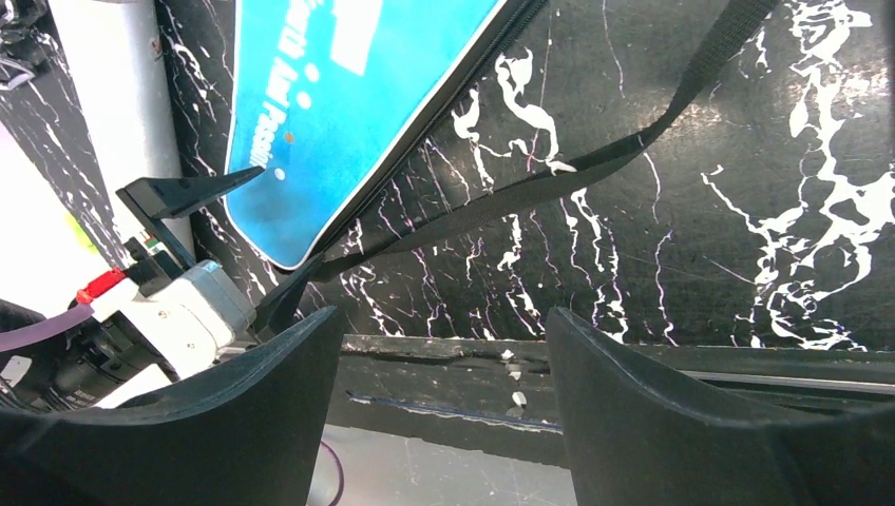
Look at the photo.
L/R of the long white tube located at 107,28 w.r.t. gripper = left
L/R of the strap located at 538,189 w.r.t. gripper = right
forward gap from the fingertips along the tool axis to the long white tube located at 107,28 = 25.6 cm
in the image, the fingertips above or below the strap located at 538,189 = below
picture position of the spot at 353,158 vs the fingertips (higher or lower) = higher
